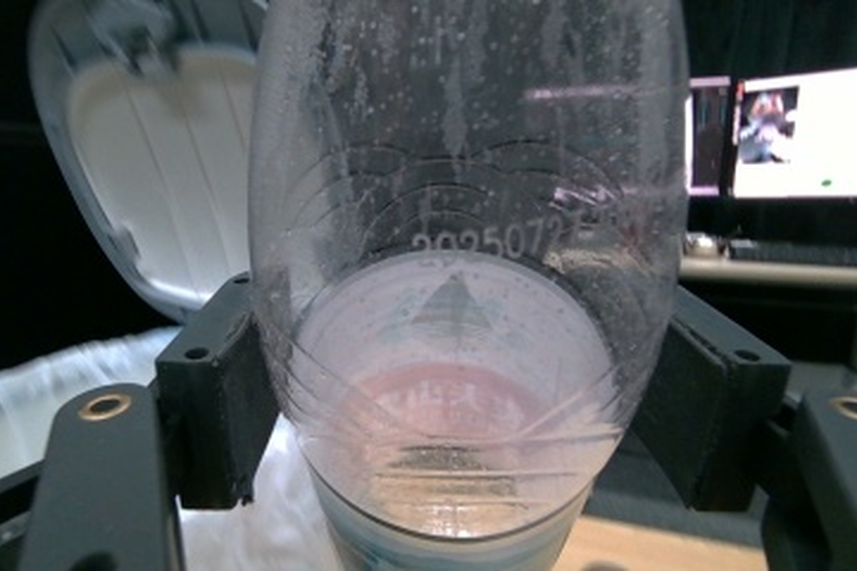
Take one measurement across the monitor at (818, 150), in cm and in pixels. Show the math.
Actual size ≈ 32.1 cm
Edges: (818, 72), (818, 198)
Size in the image = 198 − 72 = 126 px
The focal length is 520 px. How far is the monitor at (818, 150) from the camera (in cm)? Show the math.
Distance = focal length × actual size ÷ size in the image = 520 × 32.1 ÷ 126 = 132.5 cm
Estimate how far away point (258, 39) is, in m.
0.248
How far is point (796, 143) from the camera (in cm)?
136.6
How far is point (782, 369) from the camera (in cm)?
7.1
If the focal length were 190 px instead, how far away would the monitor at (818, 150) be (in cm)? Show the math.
Distance = focal length × actual size ÷ size in the image = 190 × 32.1 ÷ 126 = 48.4 cm
